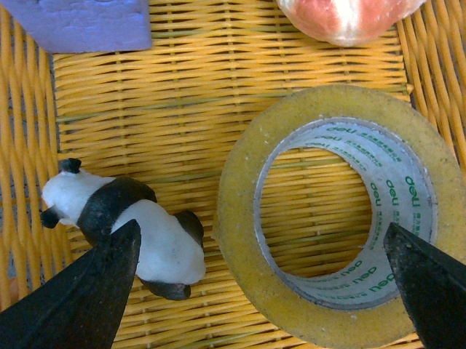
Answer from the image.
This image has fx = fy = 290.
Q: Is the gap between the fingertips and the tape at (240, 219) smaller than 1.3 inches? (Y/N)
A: Y
